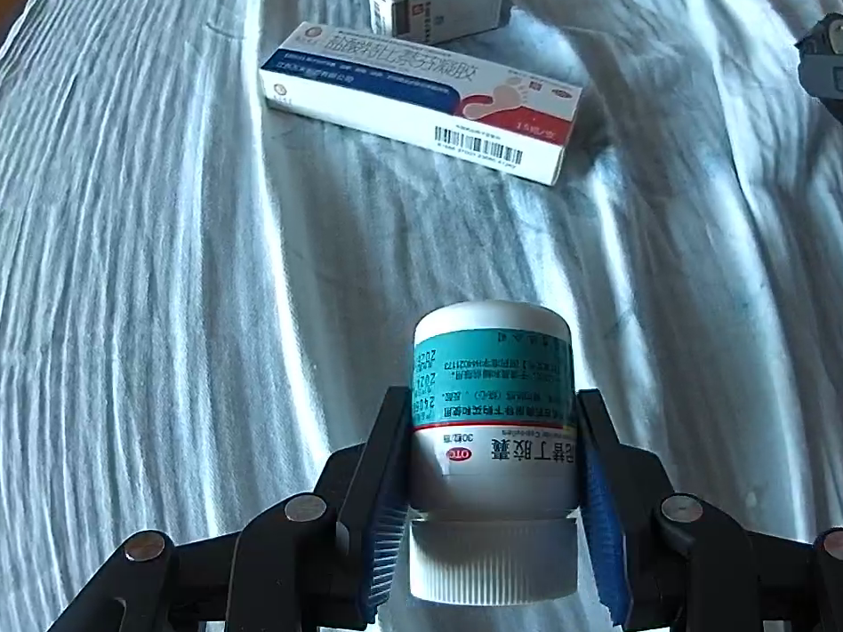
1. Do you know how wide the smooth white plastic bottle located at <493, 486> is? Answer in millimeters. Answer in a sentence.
A gripper closing on the smooth white plastic bottle located at <493, 486> needs an opening of about 32 mm.
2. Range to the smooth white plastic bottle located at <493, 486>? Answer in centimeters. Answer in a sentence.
The range from the camera to the smooth white plastic bottle located at <493, 486> is 9.3 cm.
